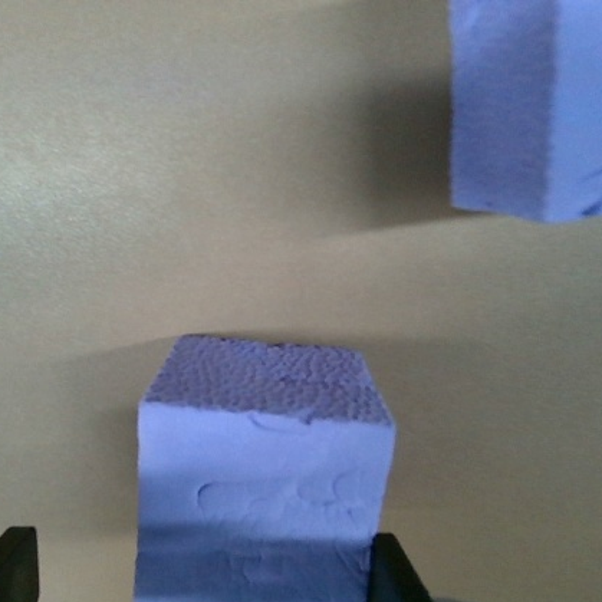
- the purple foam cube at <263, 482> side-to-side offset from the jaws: Right 17 mm.
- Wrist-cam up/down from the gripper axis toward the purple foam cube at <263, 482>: Up.
